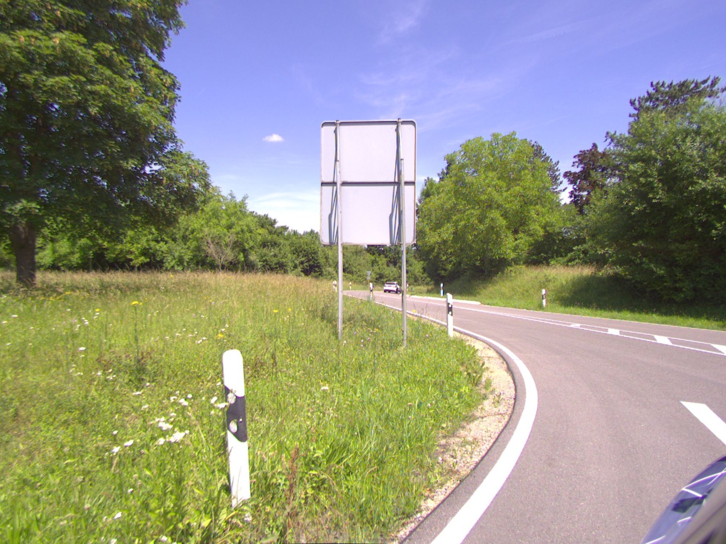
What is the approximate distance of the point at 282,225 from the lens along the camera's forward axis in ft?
223

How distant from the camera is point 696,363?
793cm

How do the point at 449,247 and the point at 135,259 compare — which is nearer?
the point at 135,259

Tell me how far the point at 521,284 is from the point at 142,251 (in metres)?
33.8

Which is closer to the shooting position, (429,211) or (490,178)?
(490,178)

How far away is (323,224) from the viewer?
31.3 feet

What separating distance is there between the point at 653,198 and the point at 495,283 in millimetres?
15131

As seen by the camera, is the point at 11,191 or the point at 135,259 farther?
the point at 135,259

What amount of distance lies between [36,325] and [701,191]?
24.8 m

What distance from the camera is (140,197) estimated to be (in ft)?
44.3

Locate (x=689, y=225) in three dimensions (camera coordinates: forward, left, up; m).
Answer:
(21.07, -14.52, 1.98)

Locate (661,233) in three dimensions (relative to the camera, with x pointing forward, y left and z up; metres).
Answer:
(20.44, -12.93, 1.60)

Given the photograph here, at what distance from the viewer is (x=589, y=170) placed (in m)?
48.7

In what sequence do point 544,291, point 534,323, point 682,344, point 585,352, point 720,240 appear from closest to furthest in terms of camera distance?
point 585,352 → point 682,344 → point 534,323 → point 720,240 → point 544,291

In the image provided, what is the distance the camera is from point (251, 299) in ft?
35.8

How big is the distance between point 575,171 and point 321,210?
4793 cm

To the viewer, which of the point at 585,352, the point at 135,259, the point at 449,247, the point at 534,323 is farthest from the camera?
the point at 449,247

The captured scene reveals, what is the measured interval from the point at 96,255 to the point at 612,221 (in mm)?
47915

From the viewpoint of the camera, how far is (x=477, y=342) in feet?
32.8

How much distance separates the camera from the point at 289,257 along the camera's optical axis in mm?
53449

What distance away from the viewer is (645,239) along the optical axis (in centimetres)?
2031

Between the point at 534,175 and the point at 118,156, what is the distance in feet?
97.4

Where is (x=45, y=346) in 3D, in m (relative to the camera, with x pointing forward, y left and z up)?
(6.22, 4.58, -1.03)
